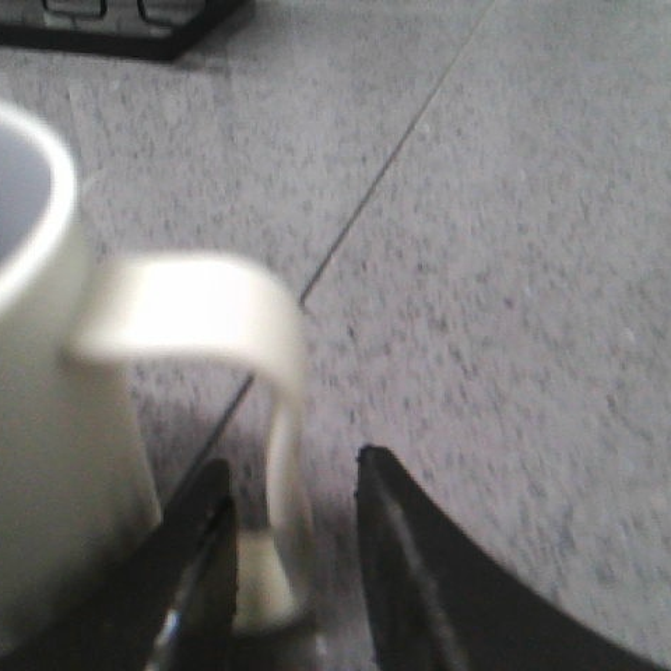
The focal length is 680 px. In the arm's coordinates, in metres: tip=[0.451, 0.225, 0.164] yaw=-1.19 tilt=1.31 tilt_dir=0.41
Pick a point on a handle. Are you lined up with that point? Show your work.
Handle: pixel (264, 364)
Where the gripper would land if lowered vertically: (303, 507)
Offset right in the picture ≈ 0.002 m
Offset up in the picture ≈ -0.025 m (measured in the arm's xy plane; from this camera angle, the point appears above the landing spot)
Picture right, in the arm's axes = (cos(yaw), sin(yaw)) = (cos(-1.19), sin(-1.19)) = (0.372, -0.928)
Picture up, in the arm's axes = (-sin(yaw), cos(yaw)) = (0.928, 0.372)
Move = offset right × picture right + offset up × picture up = 0.002 × (0.372, -0.928) + (-0.025) × (0.928, 0.372) = (-0.022, -0.011) m
Goal = tip + move = (0.451, 0.225) + (-0.022, -0.011) = (0.429, 0.214) m
Distance to move = √((-0.022)² + (-0.011)²) = 0.025 m
Lined up (within 0.02 m)? 0.025 ≥ 0.02, so no
